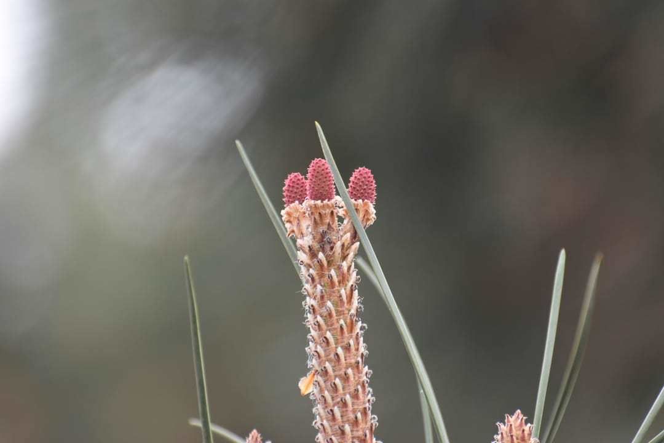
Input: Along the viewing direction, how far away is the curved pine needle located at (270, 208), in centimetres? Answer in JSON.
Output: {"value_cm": 21.9}
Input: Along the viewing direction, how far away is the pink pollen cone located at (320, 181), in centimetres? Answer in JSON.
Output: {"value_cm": 19.1}
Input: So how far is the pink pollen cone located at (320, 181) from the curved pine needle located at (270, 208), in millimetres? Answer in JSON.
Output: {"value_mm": 30}
